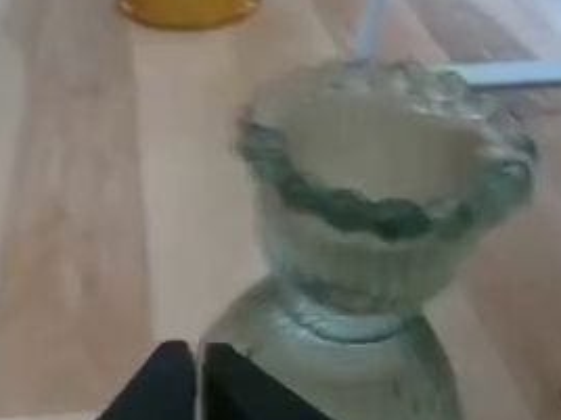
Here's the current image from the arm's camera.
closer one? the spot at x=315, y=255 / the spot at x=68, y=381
the spot at x=315, y=255
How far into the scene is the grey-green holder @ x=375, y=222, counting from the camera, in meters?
around 0.092 m
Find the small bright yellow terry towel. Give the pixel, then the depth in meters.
The camera can't see the small bright yellow terry towel from here.
